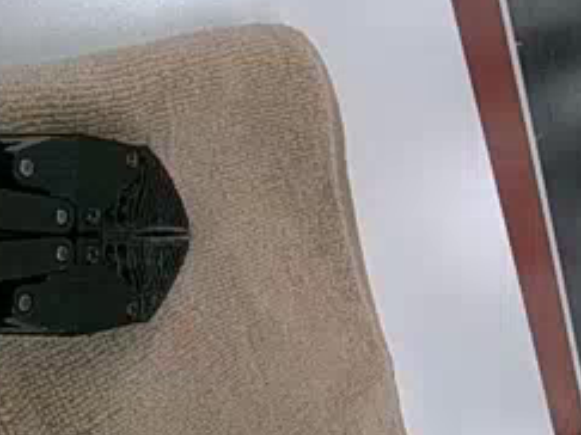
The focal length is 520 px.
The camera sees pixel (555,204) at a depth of 2.787 m.
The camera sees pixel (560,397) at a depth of 2.572 m.
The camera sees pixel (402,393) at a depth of 0.306 m.
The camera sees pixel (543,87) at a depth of 2.839 m.
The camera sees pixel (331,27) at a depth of 0.293 m.
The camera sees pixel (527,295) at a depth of 2.378 m.
